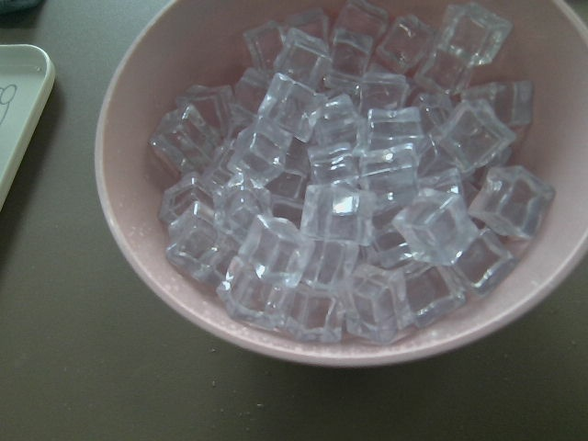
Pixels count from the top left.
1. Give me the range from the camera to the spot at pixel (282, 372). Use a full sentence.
From where the picture was taken, the spot at pixel (282, 372) is about 22.7 cm away.
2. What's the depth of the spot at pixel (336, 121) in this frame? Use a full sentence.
As far as I can tell, the spot at pixel (336, 121) is 20.4 cm from the camera.
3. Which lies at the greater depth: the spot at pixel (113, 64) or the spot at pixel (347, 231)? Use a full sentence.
In this photo, of the spot at pixel (113, 64) and the spot at pixel (347, 231), the more distant one is the spot at pixel (113, 64).
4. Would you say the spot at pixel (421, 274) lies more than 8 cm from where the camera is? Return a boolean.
true
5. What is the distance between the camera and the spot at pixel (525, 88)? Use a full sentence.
The spot at pixel (525, 88) is at a depth of 20.3 cm.
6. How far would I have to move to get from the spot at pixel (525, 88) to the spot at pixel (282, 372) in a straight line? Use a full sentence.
The distance from the spot at pixel (525, 88) to the spot at pixel (282, 372) is 18.6 cm.
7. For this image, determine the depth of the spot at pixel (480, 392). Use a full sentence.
The range from the camera to the spot at pixel (480, 392) is 21.1 cm.
